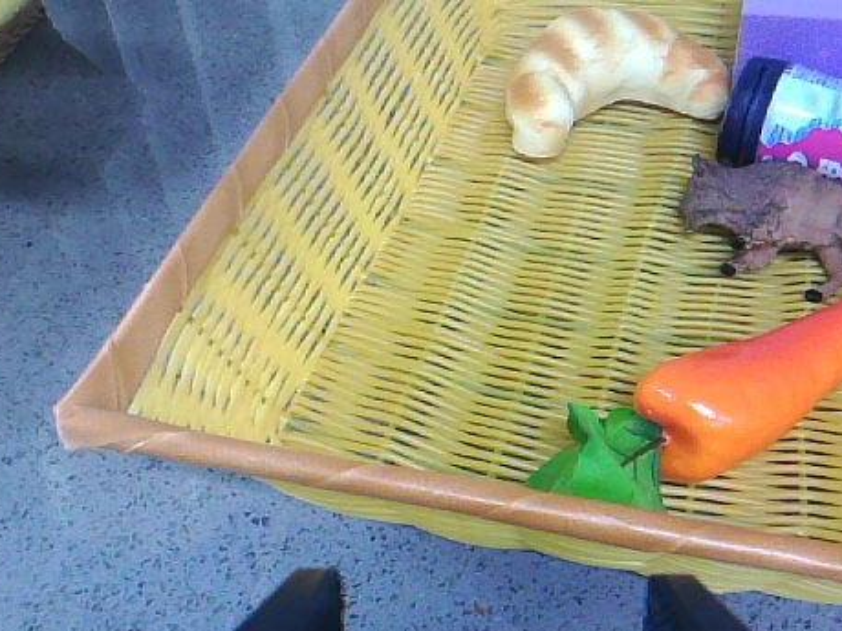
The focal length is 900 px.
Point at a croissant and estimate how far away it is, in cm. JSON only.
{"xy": [595, 59], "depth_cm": 42.0}
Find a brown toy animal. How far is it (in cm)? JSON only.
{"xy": [778, 205], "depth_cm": 36.2}
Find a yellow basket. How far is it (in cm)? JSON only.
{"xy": [372, 328], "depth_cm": 35.5}
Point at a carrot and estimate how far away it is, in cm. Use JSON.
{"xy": [722, 401], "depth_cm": 28.7}
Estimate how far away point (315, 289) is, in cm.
34.2
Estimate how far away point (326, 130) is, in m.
0.353
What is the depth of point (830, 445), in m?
0.312
